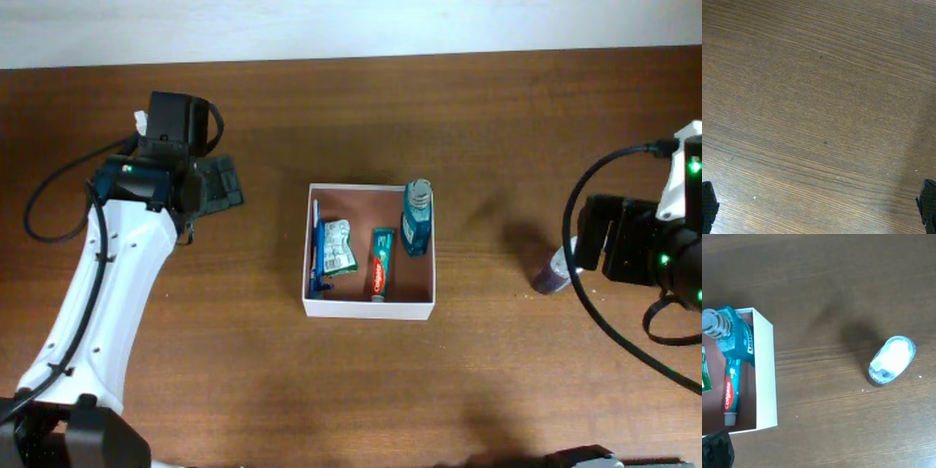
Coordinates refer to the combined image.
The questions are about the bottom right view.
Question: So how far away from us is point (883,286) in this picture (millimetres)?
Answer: 505 millimetres.

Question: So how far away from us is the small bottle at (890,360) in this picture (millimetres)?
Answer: 321 millimetres.

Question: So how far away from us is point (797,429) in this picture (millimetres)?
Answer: 475 millimetres.

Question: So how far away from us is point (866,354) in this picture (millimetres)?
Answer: 482 millimetres.

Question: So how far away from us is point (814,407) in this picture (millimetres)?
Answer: 478 millimetres.

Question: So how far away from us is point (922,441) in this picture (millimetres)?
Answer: 433 millimetres.

